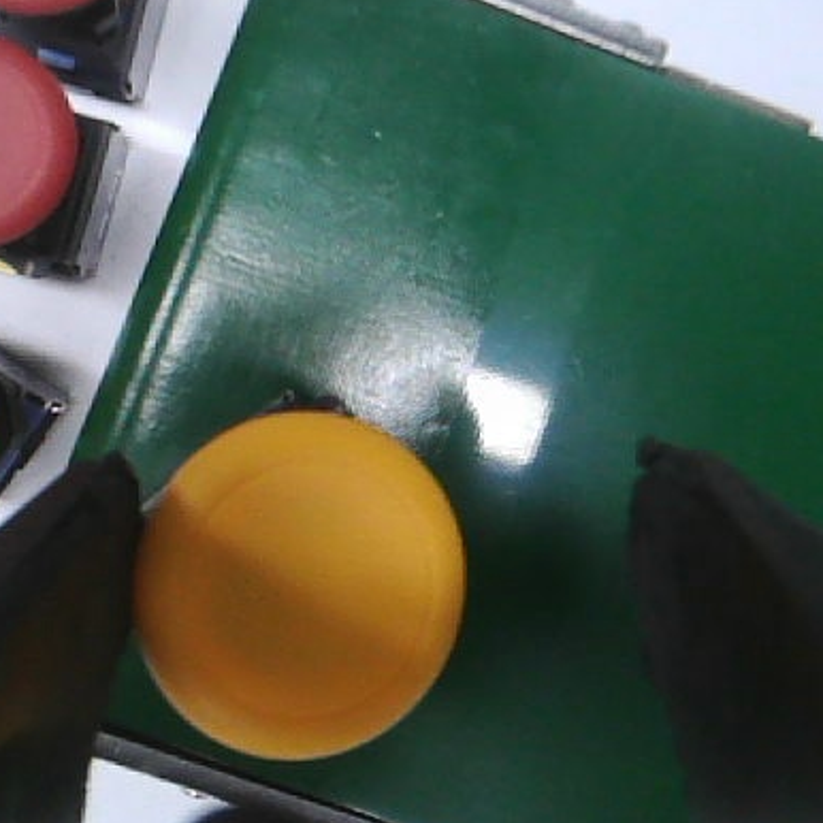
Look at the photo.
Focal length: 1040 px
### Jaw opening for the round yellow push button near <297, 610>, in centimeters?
4.0 cm.

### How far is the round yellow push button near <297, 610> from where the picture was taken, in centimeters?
12.3 cm.

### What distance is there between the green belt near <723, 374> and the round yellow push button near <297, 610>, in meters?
0.113 m.

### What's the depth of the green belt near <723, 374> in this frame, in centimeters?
20.3 cm.

